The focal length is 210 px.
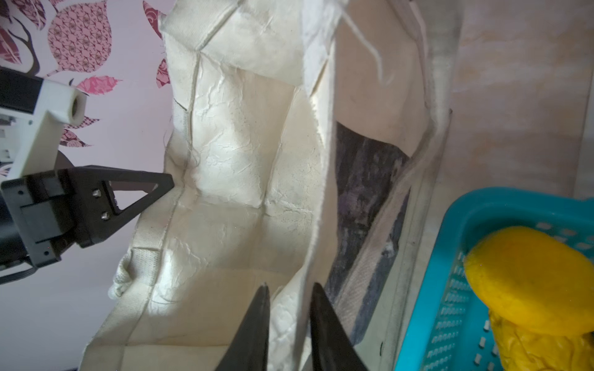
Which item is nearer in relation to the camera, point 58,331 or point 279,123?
point 279,123

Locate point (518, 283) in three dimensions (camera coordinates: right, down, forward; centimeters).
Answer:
(14.4, 6.2, 13.0)

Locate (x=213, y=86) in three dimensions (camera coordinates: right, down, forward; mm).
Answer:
(-76, -86, 213)

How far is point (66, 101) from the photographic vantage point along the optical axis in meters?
0.185

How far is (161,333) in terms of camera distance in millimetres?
207

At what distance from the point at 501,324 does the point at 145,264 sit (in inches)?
12.91

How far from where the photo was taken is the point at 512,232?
0.146m

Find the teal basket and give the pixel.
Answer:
(475,200)

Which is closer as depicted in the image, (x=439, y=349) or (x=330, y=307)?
(x=330, y=307)

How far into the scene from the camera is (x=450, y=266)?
155mm

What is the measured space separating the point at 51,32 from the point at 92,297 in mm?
585

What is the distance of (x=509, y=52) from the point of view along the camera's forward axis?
0.259 metres

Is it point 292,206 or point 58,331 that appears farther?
point 58,331

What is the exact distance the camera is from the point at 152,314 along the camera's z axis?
0.211 meters

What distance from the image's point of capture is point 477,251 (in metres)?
0.155

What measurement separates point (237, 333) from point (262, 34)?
0.624ft

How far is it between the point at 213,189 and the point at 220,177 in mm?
21

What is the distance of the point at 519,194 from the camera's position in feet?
0.473
